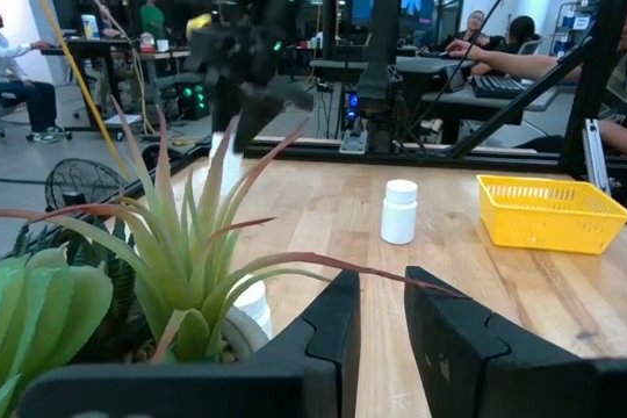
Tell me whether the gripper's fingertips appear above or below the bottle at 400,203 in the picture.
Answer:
In the picture, the gripper's fingertips are below the bottle at 400,203.
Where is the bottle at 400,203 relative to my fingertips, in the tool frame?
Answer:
Go 53 mm right, 84 mm down and 320 mm forward.
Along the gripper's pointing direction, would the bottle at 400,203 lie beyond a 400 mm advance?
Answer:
Nope
